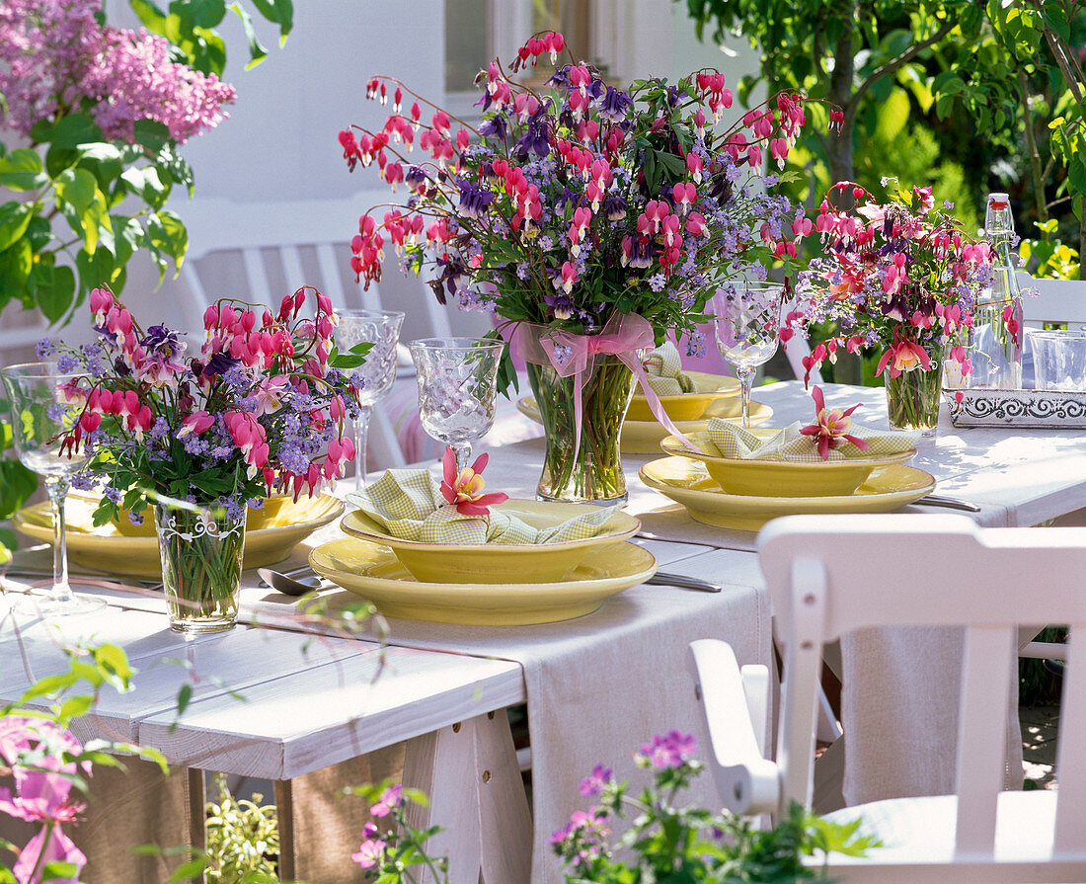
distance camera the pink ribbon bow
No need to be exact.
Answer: about 1.9 m
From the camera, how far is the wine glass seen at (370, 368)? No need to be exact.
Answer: about 2.0 m
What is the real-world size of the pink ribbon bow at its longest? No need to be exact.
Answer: about 0.2 m
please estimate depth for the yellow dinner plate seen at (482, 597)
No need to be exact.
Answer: about 1.6 m
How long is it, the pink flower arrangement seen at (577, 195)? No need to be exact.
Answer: about 0.4 m
